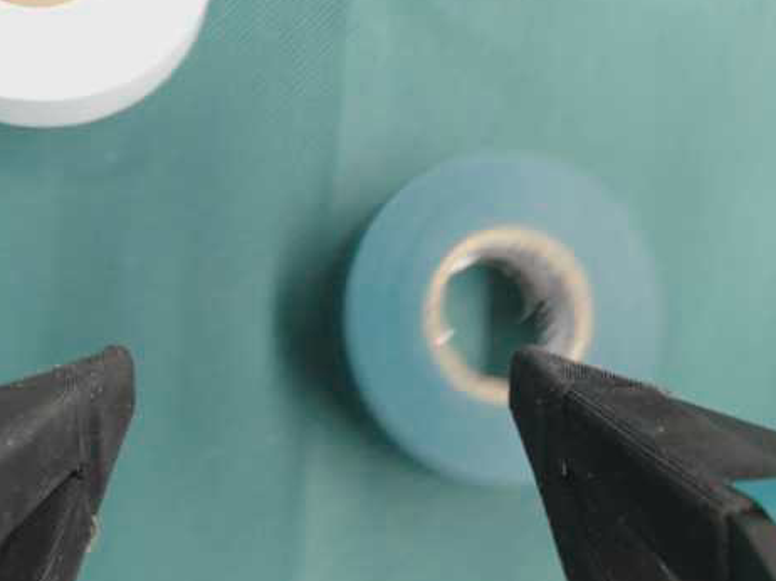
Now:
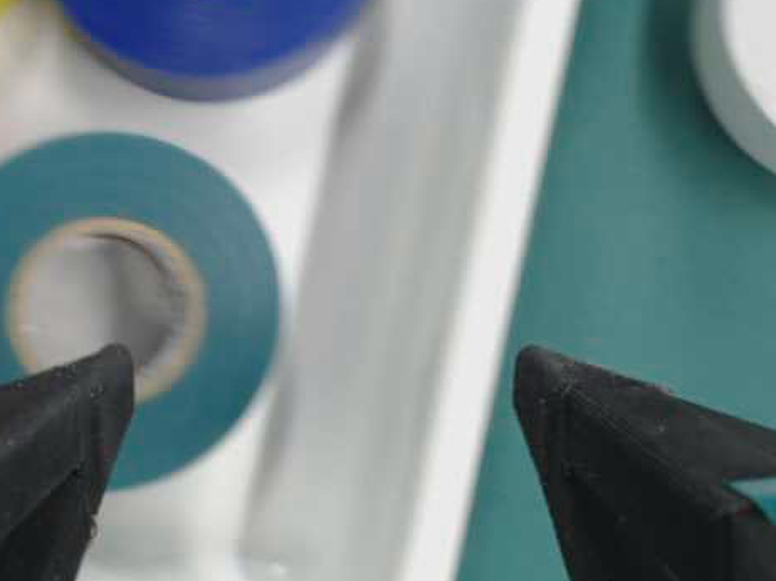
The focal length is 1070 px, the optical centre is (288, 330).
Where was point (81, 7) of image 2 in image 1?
out of view
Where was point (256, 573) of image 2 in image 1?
out of view
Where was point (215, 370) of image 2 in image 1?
out of view
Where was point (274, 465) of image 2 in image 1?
out of view
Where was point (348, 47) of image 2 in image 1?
out of view
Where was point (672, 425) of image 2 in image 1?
on the gripper
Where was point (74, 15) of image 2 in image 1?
out of view
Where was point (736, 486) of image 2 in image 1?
on the gripper
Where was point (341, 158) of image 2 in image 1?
out of view
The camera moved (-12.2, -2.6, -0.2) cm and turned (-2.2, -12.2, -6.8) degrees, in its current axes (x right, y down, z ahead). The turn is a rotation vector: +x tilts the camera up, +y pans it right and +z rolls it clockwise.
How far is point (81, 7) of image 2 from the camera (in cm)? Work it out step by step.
In image 1: out of view, so can't triangulate
Estimated depth ≈ 21.9 cm
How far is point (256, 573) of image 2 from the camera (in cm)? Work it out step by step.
In image 1: out of view, so can't triangulate
Estimated depth ≈ 22.7 cm
